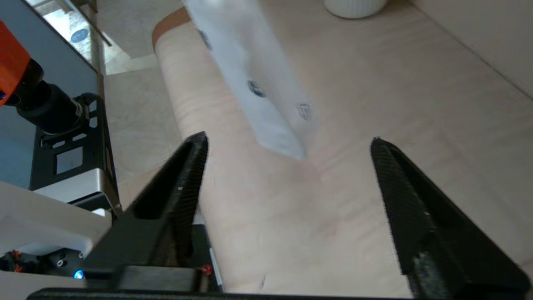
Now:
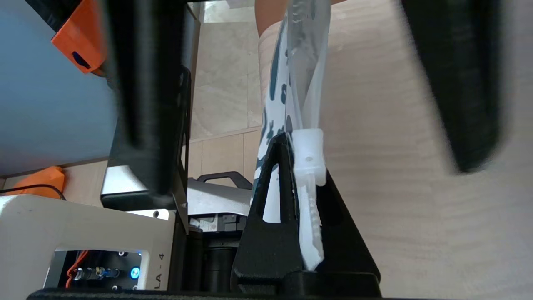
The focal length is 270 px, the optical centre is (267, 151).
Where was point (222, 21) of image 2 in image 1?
[126, 70]
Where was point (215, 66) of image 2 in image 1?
[126, 112]
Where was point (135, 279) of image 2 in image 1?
[79, 279]
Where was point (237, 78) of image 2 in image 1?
[151, 118]
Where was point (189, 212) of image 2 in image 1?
hidden
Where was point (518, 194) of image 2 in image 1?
[310, 88]
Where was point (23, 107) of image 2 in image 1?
out of view
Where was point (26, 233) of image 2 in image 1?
out of view
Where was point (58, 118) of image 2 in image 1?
out of view
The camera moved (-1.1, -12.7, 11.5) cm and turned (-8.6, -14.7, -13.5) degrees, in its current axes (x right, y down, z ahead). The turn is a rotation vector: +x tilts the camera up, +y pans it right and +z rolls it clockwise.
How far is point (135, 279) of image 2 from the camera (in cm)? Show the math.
In image 1: (79, 279)
Lens distortion: small
Without the rotation = (79, 279) rotated by (8.6, 14.7, 13.5) degrees = (158, 188)
Parallax in y = 188 − 279 = -91 px
Pixels from centre = 188 − 151 = 37 px
Depth = (focal length × move down − pixels from centre × move ahead) ÷ parallax = (270 × (-12.7) − 37 × 11.5) ÷ (-91) = (-3429 − 425.5) ÷ (-91) = -3854.5 ÷ (-91) = 42.4 cm
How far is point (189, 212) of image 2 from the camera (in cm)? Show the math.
In image 1: hidden, so can't triangulate
Estimated depth ≈ 85.8 cm
